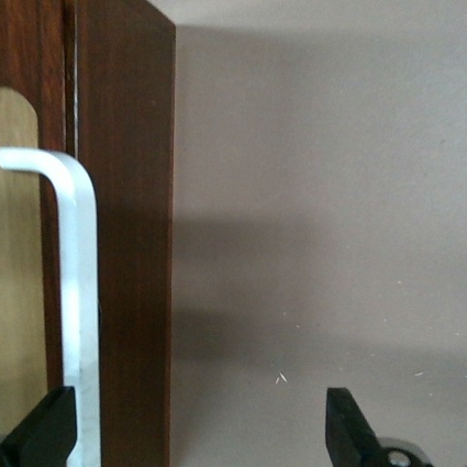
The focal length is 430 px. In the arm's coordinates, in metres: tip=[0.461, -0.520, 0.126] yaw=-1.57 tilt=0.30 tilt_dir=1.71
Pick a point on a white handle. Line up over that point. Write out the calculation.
White handle: pixel (68, 177)
Where the gripper would land: (269, 315)
Error right in the picture: about -0.034 m
Error up in the picture: about 0.088 m
Picture right, in the arm's axes = (cos(yaw), sin(yaw)) = (cos(-1.57), sin(-1.57)) = (0.001, -1.000)
Picture up, in the arm's axes = (-sin(yaw), cos(yaw)) = (1.000, 0.001)
Move = error right * picture right + error up * picture up = -0.034 * (0.001, -1.000) + 0.088 * (1.000, 0.001) = (0.088, 0.034) m
New position = tip + move = (0.461, -0.520) + (0.088, 0.034) = (0.549, -0.486) m
Distance to move = sqrt(0.088^2 + 0.034^2) = 0.094 m
Lined up before the move (within 0.02 m)? 0.094 >= 0.02, so no
